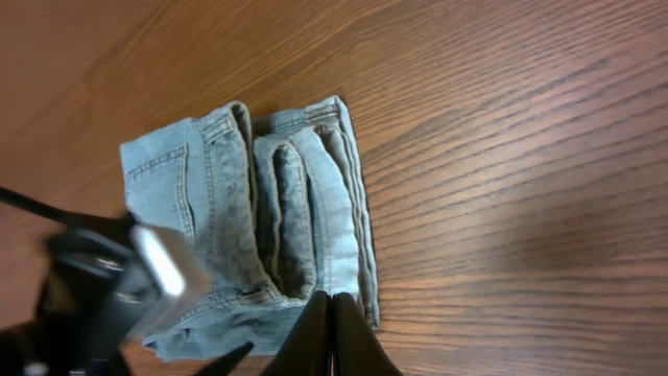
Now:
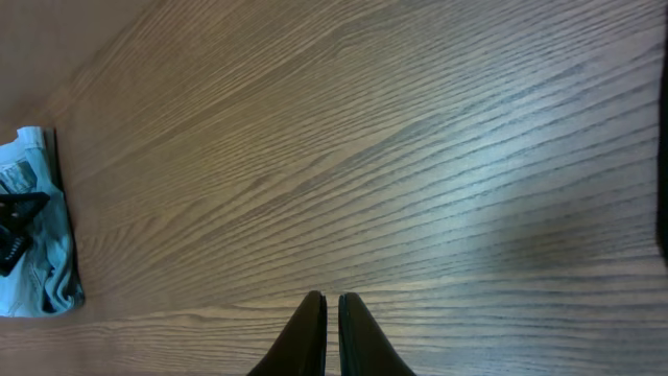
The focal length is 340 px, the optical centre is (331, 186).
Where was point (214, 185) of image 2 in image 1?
hidden
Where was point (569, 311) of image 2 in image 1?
[587, 312]
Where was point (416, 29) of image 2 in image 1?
[433, 24]
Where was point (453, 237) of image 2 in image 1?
[468, 235]
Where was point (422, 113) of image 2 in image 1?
[438, 109]
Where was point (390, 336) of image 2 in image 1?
[402, 334]
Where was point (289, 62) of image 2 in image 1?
[303, 57]
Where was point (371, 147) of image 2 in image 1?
[385, 143]
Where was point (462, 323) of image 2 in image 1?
[476, 322]
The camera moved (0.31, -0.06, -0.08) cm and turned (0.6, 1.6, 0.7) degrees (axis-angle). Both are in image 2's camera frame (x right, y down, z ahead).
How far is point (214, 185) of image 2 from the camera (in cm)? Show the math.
Same point in image 1: hidden, so can't triangulate
Depth ~ 37.0 cm
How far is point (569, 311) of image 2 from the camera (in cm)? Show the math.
Same point in image 1: (587, 312)
Lens distortion: small
Corrected for the turn = (587, 312) rotated by (-0.6, -1.6, -0.7) degrees = (575, 310)
Disparity in x = 575 - 569 = 6 px, too small to triangulate
Depth ~ 21.6 cm
